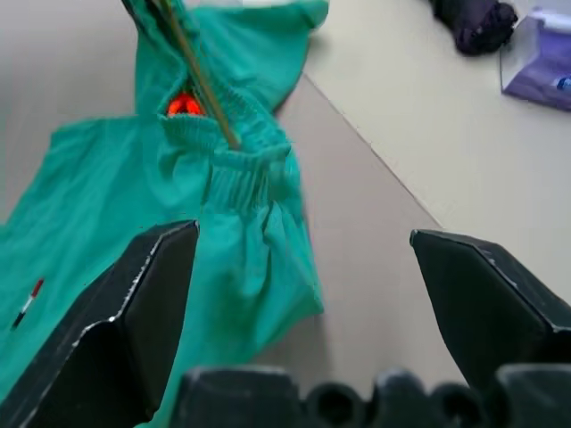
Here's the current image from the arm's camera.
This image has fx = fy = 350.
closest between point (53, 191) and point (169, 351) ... point (169, 351)
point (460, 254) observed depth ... 3.1 inches
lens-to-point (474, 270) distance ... 2.9 inches
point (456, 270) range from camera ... 3.2 inches
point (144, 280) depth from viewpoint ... 2.5 inches
